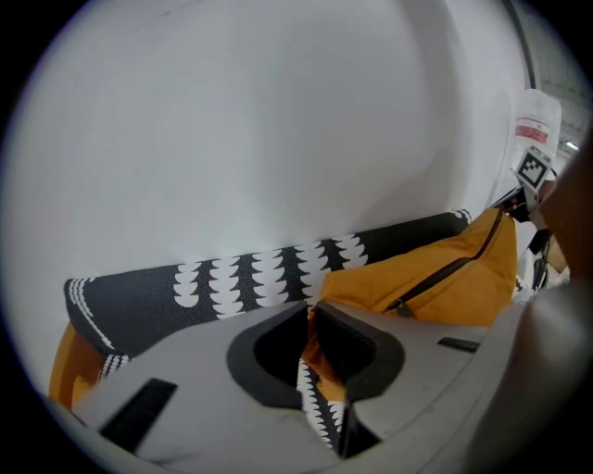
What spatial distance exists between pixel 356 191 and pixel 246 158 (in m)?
0.145

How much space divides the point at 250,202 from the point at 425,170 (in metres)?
0.300

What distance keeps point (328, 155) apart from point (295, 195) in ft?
0.205

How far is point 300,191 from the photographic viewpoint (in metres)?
0.165

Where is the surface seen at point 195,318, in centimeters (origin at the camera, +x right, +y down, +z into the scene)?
(-15.7, 12.5, 15.6)

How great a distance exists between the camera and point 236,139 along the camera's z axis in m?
0.117

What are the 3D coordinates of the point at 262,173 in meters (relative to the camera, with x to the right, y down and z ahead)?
(-0.044, -0.066, 0.143)

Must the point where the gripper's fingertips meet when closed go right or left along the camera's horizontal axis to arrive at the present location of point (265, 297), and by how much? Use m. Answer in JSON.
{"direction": "left", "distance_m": 0.057}

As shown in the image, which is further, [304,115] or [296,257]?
[296,257]

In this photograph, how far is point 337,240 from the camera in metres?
0.215

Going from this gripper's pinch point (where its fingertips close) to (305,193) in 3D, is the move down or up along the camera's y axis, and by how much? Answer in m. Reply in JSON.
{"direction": "up", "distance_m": 0.102}

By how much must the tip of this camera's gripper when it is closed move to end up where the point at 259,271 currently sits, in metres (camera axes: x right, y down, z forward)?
(-0.067, -0.001, 0.072)

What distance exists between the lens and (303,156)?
14.3 cm

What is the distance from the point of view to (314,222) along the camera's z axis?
0.641 ft

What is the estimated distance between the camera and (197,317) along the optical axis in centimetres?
15.7

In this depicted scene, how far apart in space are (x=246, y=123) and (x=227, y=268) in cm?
17.9

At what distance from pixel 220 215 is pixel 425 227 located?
375mm

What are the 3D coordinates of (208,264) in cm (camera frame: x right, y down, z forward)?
(-13.7, 4.5, 17.8)

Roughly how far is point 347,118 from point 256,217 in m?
0.162

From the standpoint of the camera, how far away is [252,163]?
0.134 metres

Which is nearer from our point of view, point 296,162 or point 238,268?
point 296,162

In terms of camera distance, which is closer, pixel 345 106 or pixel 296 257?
pixel 345 106

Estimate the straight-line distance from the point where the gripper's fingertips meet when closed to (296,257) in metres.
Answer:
0.088

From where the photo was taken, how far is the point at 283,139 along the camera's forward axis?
128 millimetres

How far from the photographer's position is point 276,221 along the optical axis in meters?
0.181
